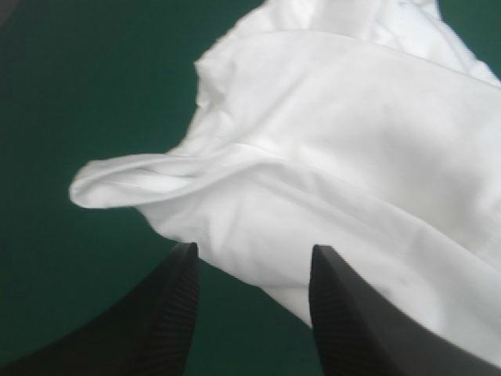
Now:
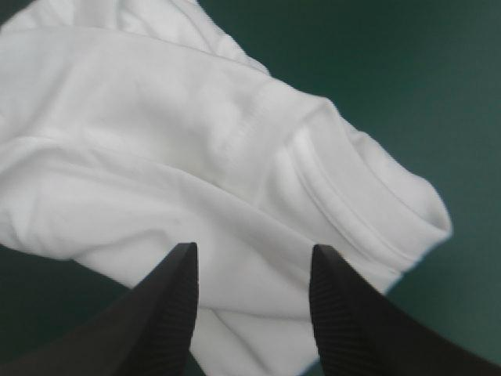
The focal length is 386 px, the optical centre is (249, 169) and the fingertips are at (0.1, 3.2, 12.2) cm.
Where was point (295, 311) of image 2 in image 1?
out of view
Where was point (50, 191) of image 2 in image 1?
[252, 207]
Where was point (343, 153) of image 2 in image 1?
out of view
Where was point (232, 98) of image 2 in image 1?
out of view
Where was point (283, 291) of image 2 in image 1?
out of view
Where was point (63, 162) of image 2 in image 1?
[275, 179]
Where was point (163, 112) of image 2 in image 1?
[413, 145]
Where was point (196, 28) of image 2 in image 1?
[453, 51]
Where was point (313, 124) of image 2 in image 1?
out of view
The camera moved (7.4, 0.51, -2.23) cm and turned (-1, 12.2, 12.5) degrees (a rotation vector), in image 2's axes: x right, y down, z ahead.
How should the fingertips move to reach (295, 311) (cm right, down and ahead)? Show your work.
Same point in image 1: out of view, so can't triangulate
Depth ≈ 19.0 cm
Right of the camera = (x - centre x) * depth / focal length = (295 - 249) * 19.0 / 386 = 2.3 cm
Down from the camera = (y - centre y) * depth / focal length = (311 - 169) * 19.0 / 386 = 7.0 cm
Offset = (right, down, depth) - fingertips = (2.3, 7.0, 19.0) - (0.1, 3.2, 12.2) = (2.2, 3.8, 6.8) cm
Between the fingers? no
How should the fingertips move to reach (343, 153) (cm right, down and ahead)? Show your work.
Same point in image 1: out of view, so can't triangulate
Depth ≈ 18.5 cm
Right of the camera = (x - centre x) * depth / focal length = (343 - 249) * 18.5 / 386 = 4.5 cm
Down from the camera = (y - centre y) * depth / focal length = (153 - 169) * 18.5 / 386 = -0.8 cm
Offset = (right, down, depth) - fingertips = (4.5, -0.8, 18.5) - (0.1, 3.2, 12.2) = (4.4, -4.0, 6.3) cm
Between the fingers? no
